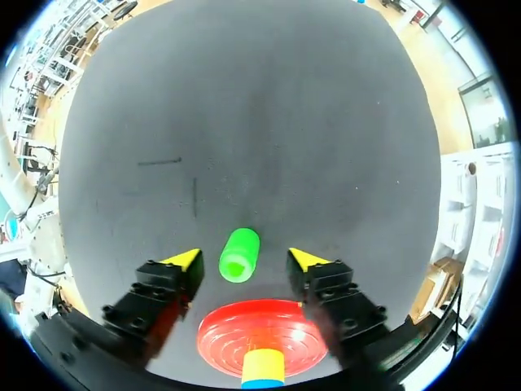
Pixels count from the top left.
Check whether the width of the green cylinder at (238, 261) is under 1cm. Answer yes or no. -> no
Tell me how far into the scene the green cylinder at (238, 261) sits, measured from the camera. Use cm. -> 10.0cm
